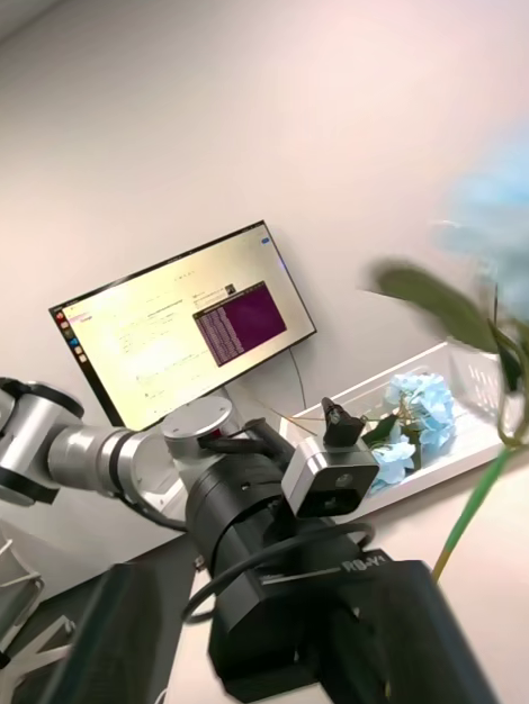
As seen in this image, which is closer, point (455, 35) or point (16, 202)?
point (455, 35)

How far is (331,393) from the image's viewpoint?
7.979ft

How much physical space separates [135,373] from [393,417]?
144.5 centimetres

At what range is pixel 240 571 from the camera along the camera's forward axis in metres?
0.233

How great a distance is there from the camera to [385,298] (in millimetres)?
2336

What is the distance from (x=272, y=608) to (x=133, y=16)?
9.299 ft

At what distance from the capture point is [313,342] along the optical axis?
7.907 feet

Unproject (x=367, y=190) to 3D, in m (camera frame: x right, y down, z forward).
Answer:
(0.523, -0.823, 2.260)

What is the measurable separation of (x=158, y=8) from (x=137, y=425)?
2.102 meters

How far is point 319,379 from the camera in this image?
2433 millimetres

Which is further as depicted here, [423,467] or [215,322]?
[215,322]

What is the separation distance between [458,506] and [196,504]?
400 millimetres

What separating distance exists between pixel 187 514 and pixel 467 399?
24.85 inches

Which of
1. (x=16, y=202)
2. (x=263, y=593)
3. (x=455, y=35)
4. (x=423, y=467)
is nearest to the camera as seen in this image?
(x=263, y=593)

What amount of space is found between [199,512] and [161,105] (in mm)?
2502

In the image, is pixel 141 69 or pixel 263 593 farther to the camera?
pixel 141 69

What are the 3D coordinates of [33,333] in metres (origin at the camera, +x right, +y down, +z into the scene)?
(-1.336, -0.107, 2.524)

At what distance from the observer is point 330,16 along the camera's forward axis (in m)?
2.172

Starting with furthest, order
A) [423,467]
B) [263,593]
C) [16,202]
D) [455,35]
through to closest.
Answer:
[16,202]
[455,35]
[423,467]
[263,593]

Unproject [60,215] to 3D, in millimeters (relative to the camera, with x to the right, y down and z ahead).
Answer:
(-1135, -761, 2433)

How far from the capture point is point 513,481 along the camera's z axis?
560 millimetres

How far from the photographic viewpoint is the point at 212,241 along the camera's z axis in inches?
85.50

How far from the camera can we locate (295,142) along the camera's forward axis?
2.273 m
